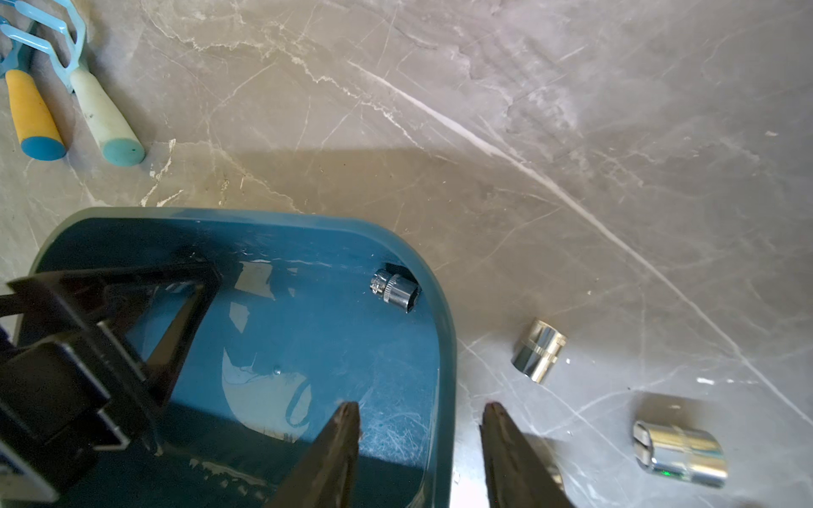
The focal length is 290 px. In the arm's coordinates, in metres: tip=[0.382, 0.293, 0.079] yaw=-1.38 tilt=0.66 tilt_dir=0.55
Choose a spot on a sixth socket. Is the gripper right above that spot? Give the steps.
Sixth socket: pixel (679, 453)
Spot straight below the gripper: (447, 370)
Error right in the picture ≈ 0.100 m
Error up in the picture ≈ -0.022 m
Picture right, in the arm's axes = (cos(yaw), sin(yaw)) = (cos(-1.38), sin(-1.38)) = (0.190, -0.982)
Picture up, in the arm's axes = (-sin(yaw), cos(yaw)) = (0.982, 0.190)
Move = error right × picture right + error up × picture up = 0.100 × (0.190, -0.982) + (-0.022) × (0.982, 0.190) = (-0.003, -0.102) m
Target = tip + move = (0.382, 0.293) + (-0.003, -0.102) = (0.379, 0.191) m
Distance to move = √((-0.003)² + (-0.102)²) = 0.102 m
Lined up (within 0.02 m)? 0.102 ≥ 0.02, so no
